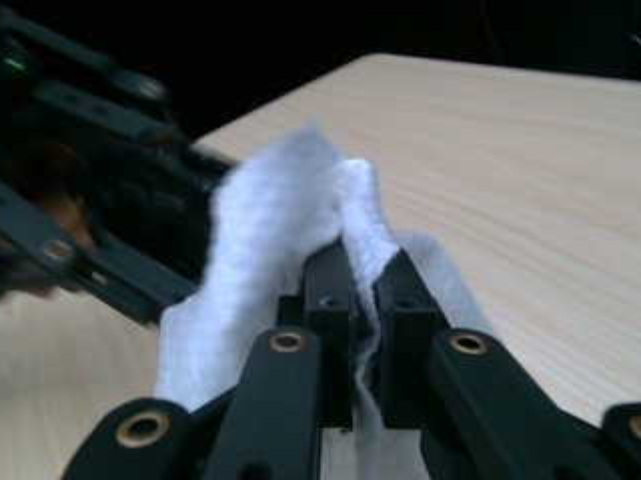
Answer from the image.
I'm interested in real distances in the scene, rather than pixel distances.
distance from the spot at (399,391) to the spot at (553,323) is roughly 18.0 cm
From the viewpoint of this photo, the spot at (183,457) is 5.1 cm away.
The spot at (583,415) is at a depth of 18.5 cm.
